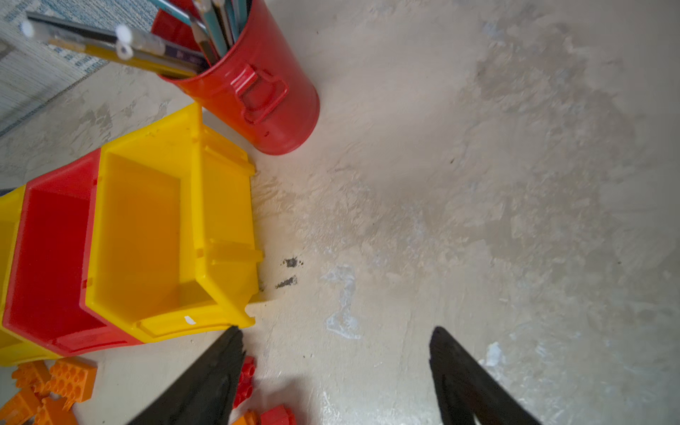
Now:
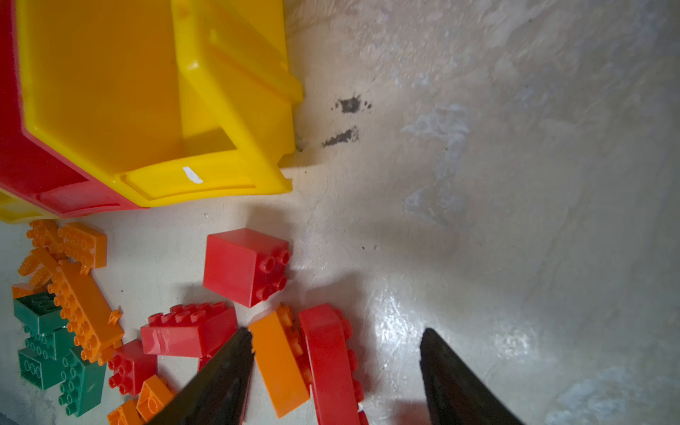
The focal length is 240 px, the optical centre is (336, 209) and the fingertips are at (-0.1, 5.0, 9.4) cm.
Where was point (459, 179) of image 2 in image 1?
[353, 306]
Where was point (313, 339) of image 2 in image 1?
out of view
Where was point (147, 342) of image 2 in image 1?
out of view
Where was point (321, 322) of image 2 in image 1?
[276, 420]
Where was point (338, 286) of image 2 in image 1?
[289, 389]
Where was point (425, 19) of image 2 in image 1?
[327, 218]
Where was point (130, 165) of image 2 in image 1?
[143, 313]
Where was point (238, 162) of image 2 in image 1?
[220, 311]
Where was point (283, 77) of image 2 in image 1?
[250, 254]
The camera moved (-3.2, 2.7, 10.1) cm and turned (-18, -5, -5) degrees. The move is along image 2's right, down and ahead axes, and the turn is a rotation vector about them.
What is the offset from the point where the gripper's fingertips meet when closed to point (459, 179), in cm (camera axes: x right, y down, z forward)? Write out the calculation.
Match in image 1: (353, 306)
Lens distortion: small
Without the rotation = (353, 306) rotated by (18, 5, 5) degrees = (368, 228)
Shift in x = 368 − 459 = -91 px
Pixels from centre = 368 − 336 = 32 px
Depth = (focal length × move right − pixels from centre × move ahead) ÷ shift = (240 × (-3.2) − 32 × 10.1) ÷ (-91) = (-768 − 323.2) ÷ (-91) = -1091.2 ÷ (-91) = 12.0 cm
Right of the camera = (x − centre x) × depth ÷ focal length = (459 − 336) × 12.0 ÷ 240 = 6.2 cm
Down from the camera = (y − centre y) × depth ÷ focal length = (179 − 209) × 12.0 ÷ 240 = -1.5 cm
Offset = (right, down, depth) − fingertips = (6.2, -1.5, 12.0) − (-0.1, 5.0, 9.4) = (6.3, -6.5, 2.6) cm
Would the fingertips close on that exact spot? no
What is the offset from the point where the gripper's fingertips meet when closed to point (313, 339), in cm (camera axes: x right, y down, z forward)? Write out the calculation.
Match in image 1: out of view, so can't triangulate
Estimated depth ≈ 12.5 cm
Right of the camera ≈ -1.2 cm
Down from the camera ≈ 6.3 cm
Offset = (right, down, depth) − fingertips = (-1.2, 6.3, 12.5) − (-0.1, 5.0, 9.4) = (-1.1, 1.3, 3.1) cm
Would the fingertips close on that exact spot? no
